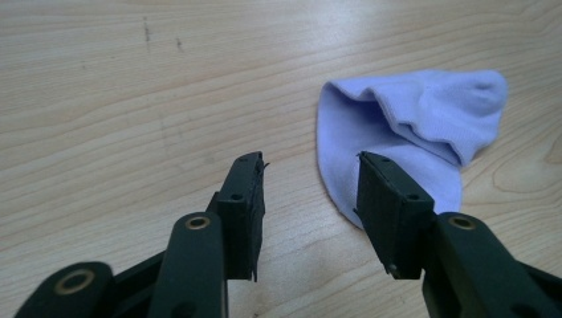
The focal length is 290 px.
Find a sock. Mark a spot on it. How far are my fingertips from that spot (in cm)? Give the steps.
Where the fingertips would meet: pixel (305, 178), depth ≈ 11.4 cm
Sock: pixel (416, 126), depth ≈ 14.8 cm
Forward = object depth - fingertip depth = 14.8 - 11.4 = 3.4 cm
Right of the fingertips ≈ 6.0 cm
Down from the fingertips ≈ -2.4 cm
Straight-line distance = √(forward² + right² + down²) = √(3.4² + 6.0² + (-2.4)²) = 7.3 cm
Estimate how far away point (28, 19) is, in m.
0.21
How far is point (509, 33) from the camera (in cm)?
23.4
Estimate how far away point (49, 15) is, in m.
0.21
